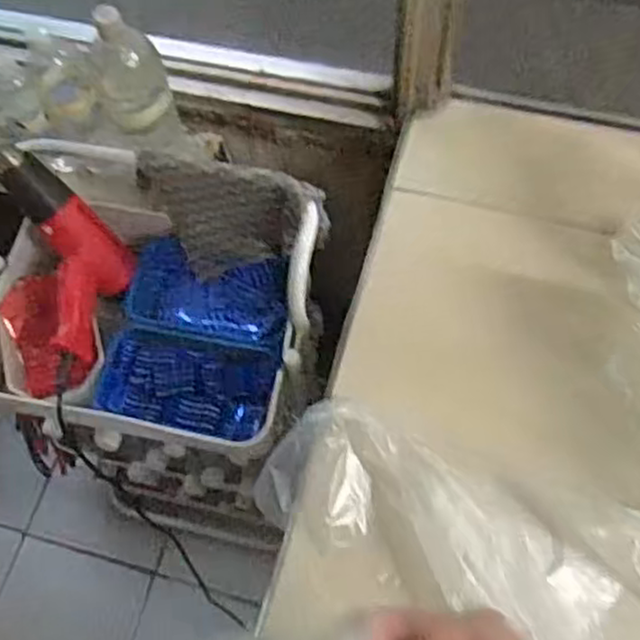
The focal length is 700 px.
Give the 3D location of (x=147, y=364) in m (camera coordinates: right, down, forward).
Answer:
(-0.229, 0.059, 0.923)

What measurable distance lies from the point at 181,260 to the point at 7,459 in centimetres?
82.7

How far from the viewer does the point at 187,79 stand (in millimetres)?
1070

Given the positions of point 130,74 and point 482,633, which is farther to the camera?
point 130,74

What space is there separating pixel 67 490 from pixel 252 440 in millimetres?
879

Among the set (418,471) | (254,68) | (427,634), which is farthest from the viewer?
(254,68)

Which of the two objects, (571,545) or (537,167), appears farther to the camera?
(537,167)

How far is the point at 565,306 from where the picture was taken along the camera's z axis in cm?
80.9

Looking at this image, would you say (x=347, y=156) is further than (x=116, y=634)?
No

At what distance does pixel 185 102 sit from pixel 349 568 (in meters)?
0.740

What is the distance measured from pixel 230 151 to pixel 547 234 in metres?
0.522

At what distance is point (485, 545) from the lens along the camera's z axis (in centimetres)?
65.5

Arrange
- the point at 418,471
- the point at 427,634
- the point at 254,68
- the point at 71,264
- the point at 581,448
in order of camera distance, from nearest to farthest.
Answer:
the point at 427,634 < the point at 418,471 < the point at 581,448 < the point at 71,264 < the point at 254,68

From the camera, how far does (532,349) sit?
0.810 metres

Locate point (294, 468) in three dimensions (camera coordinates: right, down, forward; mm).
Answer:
(-27, 156, 732)

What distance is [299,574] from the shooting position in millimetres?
721

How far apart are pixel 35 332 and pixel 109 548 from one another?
2.468 feet

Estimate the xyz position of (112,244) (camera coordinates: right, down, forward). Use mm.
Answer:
(-283, -103, 948)

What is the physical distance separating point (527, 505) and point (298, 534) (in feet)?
0.786

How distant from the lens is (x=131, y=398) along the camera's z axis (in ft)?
2.957

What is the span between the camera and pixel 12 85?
35.98 inches

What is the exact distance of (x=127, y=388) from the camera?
906 mm

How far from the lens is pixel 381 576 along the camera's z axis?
2.310ft
